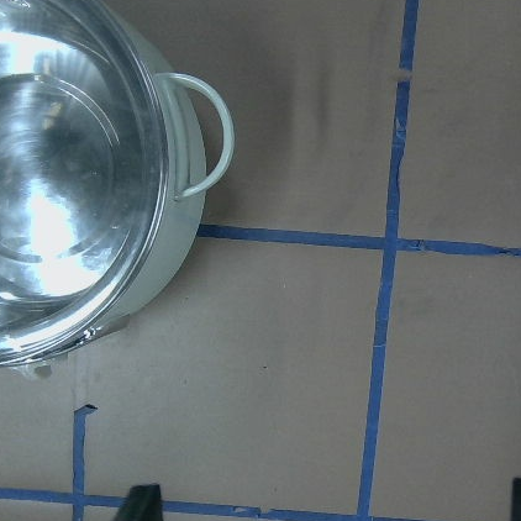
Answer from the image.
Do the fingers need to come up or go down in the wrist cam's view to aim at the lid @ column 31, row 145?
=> Up.
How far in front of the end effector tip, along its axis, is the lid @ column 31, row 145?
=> 202 millimeters.
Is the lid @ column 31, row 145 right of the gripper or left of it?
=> Left.
